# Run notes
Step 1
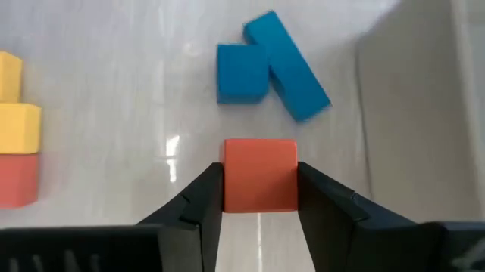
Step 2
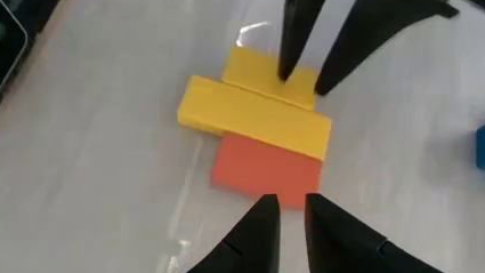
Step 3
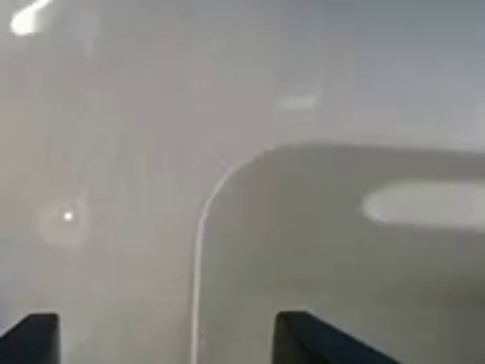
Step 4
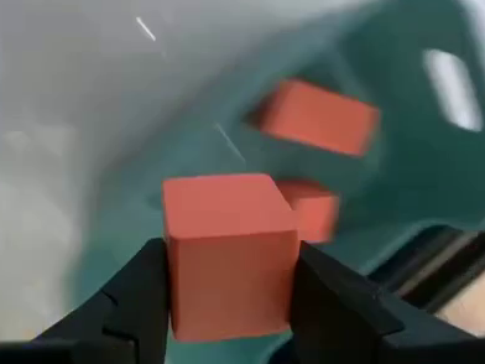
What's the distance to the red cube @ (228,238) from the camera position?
8.7 centimetres
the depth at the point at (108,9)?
18.4 centimetres
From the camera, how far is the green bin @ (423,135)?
23.4 centimetres
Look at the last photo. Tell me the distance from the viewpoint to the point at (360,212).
26.1 centimetres
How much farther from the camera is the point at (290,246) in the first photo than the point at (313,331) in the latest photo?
7.7 centimetres
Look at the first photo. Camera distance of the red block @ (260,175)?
9.5 centimetres
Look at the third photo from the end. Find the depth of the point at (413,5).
17.2 centimetres
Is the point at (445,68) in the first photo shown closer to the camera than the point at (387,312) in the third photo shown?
yes
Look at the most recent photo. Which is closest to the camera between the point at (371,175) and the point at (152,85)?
the point at (152,85)
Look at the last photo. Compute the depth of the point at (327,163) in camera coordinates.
25.5 centimetres
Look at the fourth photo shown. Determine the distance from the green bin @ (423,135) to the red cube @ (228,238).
18.3 centimetres
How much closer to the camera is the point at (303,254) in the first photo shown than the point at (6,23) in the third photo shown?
9.0 centimetres
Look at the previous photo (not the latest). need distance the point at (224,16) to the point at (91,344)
11.6 centimetres
